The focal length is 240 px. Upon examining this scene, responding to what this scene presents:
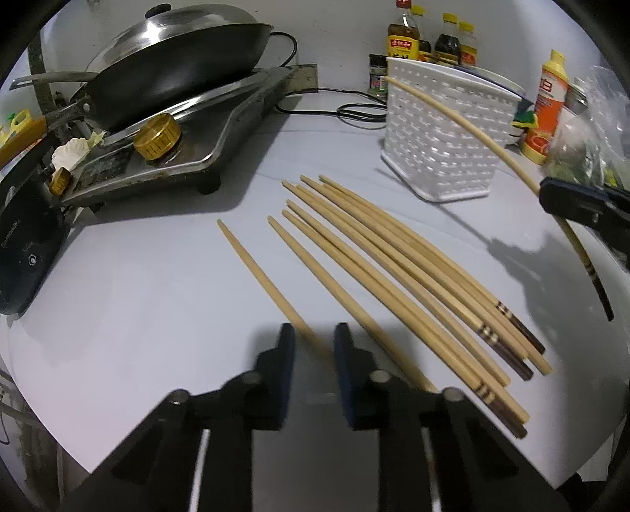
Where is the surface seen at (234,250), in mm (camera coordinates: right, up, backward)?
(-58, 14, -175)

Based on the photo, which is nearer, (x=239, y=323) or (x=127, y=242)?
(x=239, y=323)

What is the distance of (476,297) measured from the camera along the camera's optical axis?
0.434ft

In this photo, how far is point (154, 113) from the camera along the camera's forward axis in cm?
18.9

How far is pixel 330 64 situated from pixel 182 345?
604 millimetres

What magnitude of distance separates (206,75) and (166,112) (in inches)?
2.42

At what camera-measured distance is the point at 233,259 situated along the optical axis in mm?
170

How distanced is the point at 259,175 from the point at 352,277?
0.505 feet

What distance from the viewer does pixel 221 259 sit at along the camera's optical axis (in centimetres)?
17.1

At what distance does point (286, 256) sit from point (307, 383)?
8.6 centimetres

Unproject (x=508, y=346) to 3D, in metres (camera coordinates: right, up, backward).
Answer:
(0.123, -0.049, -0.108)

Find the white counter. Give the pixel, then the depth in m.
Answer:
(138, 295), 0.157 m

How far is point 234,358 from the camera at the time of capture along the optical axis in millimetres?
127

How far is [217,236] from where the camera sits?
0.186m

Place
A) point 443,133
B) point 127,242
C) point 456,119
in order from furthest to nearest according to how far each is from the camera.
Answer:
1. point 127,242
2. point 443,133
3. point 456,119

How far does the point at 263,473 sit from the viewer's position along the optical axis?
87mm

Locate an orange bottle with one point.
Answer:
[547,106]

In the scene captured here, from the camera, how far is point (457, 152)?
0.148 m

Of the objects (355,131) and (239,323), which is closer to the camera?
(239,323)
